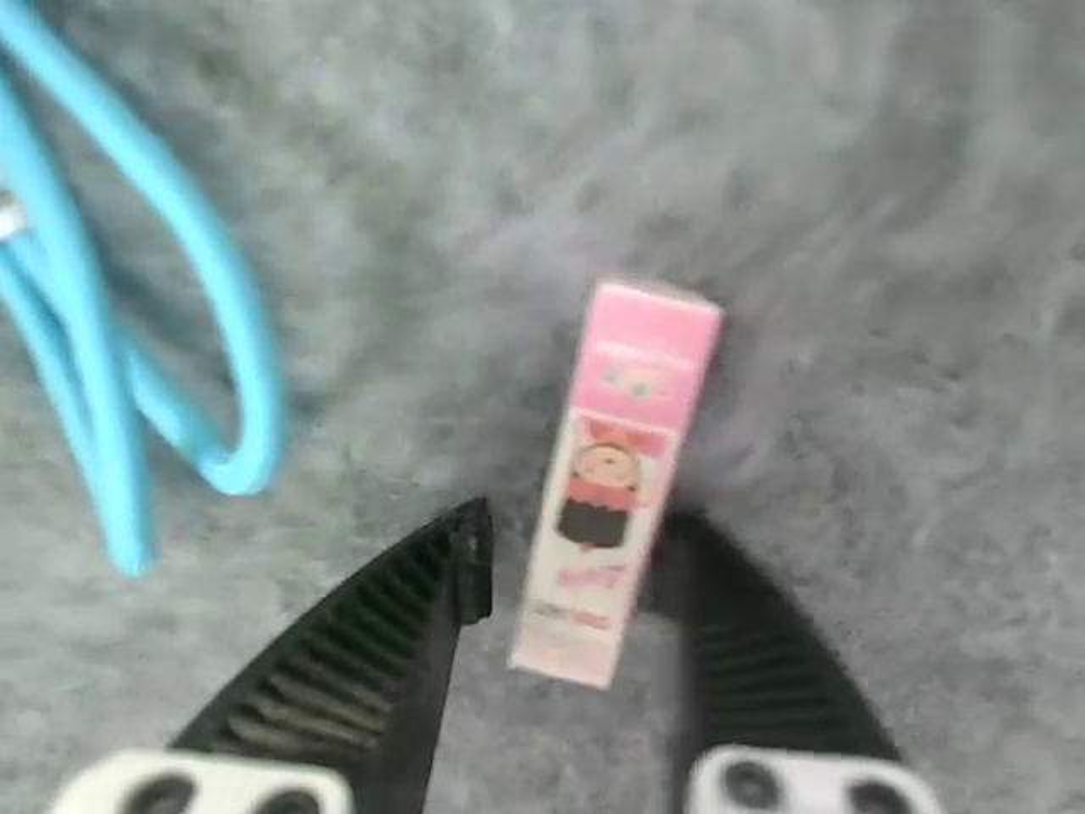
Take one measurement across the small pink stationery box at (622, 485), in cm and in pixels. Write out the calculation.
Physical span: about 1.7 cm
Endpoints: (552, 467), (666, 497)
Span in the image = sqrt((666 - 552)^2 + (497 - 467)^2) = 118 px
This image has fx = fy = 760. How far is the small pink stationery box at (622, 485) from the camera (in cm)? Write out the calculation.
Depth = focal length * physical span / span in the image = 760 * 1.7 / 118 = 10.9 cm
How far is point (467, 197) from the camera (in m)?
0.110
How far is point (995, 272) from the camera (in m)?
0.115
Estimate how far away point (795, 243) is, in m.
0.113
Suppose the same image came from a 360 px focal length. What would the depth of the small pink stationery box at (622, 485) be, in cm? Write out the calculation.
Depth = focal length * physical span / span in the image = 360 * 1.7 / 118 = 5.2 cm
